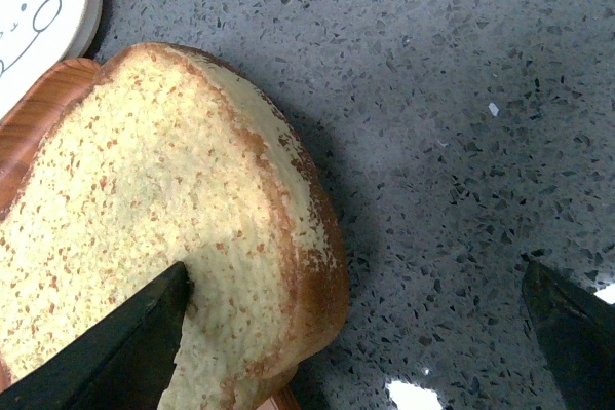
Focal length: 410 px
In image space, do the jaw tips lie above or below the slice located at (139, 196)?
Below.
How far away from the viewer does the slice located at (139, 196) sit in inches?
About 4.3 inches.
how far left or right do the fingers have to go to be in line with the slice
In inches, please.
Left by 2.2 inches.
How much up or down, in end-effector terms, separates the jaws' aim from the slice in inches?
Up by 0.4 inches.
